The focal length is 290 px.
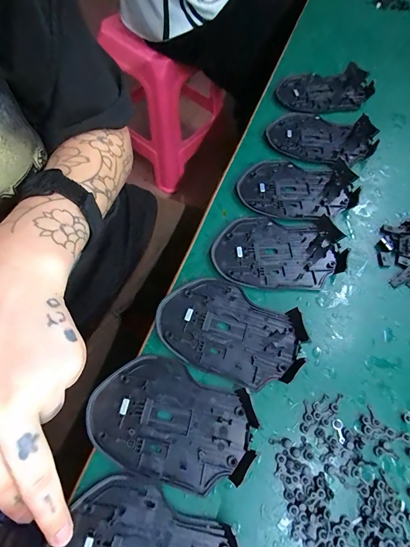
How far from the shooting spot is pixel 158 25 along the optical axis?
2.398 feet

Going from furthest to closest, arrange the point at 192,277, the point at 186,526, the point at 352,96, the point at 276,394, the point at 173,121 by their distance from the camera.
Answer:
the point at 173,121 → the point at 352,96 → the point at 192,277 → the point at 276,394 → the point at 186,526

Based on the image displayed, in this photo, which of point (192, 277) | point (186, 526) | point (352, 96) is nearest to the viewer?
point (186, 526)

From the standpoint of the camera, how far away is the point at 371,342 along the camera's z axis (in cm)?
23.9

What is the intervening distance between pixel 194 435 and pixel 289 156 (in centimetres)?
28.9

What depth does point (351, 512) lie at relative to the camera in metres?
0.187

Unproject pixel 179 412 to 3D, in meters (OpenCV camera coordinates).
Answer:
(-0.018, 0.099, 0.211)

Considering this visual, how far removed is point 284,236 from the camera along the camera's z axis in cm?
27.8

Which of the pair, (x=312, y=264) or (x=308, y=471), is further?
(x=312, y=264)

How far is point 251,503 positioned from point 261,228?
21.4cm

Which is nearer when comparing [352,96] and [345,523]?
[345,523]

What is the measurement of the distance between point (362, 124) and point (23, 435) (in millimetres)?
406

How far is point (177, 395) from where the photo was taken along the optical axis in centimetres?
21.5

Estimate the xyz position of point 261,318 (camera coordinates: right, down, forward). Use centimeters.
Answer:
(4.6, 3.7, 24.3)

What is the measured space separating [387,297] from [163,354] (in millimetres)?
197

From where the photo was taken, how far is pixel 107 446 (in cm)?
19.9

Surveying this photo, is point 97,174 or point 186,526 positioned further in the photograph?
point 97,174

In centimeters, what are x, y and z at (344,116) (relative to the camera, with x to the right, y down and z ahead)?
(16.7, -18.8, 35.2)

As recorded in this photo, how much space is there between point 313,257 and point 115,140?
0.727ft

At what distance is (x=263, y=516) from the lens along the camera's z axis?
0.618 feet

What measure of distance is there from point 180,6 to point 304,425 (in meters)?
0.887

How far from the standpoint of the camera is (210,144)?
1256 mm

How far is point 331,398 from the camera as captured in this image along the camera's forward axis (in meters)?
0.218
